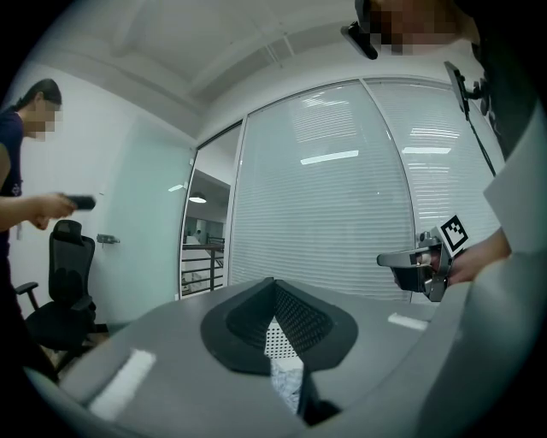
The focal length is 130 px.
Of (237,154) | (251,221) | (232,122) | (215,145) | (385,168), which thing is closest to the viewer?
(385,168)

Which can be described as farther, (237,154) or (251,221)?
(237,154)

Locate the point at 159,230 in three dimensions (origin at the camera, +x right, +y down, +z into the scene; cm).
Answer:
(-136.1, 16.5, 122.8)

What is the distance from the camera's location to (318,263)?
2.100 ft

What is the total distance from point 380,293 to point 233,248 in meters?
0.949

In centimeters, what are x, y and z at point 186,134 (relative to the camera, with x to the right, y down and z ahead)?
(-129.8, -121.9, 150.7)

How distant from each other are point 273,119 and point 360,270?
51.05 inches

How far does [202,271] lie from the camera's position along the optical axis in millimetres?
1999

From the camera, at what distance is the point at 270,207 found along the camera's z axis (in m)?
0.839

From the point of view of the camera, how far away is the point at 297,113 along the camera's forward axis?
0.883 meters

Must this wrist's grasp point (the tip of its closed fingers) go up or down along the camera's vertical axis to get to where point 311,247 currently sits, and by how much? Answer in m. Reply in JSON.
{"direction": "down", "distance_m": 0.115}

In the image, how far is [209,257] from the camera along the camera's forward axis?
85.35 inches

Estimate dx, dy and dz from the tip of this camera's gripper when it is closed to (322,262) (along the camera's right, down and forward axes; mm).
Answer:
(246, 186, 521)

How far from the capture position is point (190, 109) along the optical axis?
161.6cm

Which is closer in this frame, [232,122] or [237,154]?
[237,154]

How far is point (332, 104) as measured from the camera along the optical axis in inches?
29.49

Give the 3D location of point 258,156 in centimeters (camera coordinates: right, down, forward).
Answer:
(-12.6, -48.2, 97.9)

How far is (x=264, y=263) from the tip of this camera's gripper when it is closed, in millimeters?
725

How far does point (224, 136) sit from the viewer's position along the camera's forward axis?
5.288 ft

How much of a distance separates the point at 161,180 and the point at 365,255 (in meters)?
2.068

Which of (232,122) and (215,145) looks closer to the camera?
(232,122)

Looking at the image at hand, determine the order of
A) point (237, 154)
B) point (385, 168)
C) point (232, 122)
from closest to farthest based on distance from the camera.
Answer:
point (385, 168), point (237, 154), point (232, 122)

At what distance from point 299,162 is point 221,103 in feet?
6.583

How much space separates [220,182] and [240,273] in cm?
197.9

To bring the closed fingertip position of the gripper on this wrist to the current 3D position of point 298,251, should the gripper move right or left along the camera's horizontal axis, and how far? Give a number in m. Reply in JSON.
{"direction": "right", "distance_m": 0.130}

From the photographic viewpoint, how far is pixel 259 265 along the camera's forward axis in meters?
0.803

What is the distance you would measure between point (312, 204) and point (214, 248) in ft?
6.592
